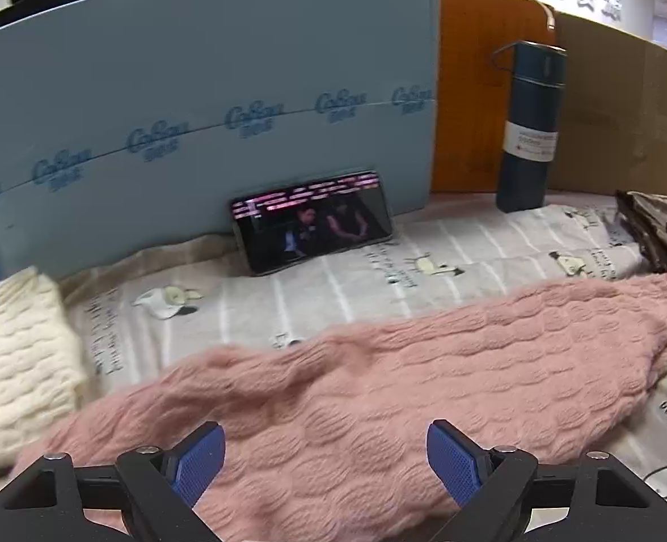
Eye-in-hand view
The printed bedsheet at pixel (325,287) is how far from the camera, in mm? 351
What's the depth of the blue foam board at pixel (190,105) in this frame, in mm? 327
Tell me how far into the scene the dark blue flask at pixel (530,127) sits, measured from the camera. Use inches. 17.4
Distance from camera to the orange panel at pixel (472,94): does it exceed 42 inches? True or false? false
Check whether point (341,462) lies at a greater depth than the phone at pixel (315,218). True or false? false
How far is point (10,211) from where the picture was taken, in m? 0.283
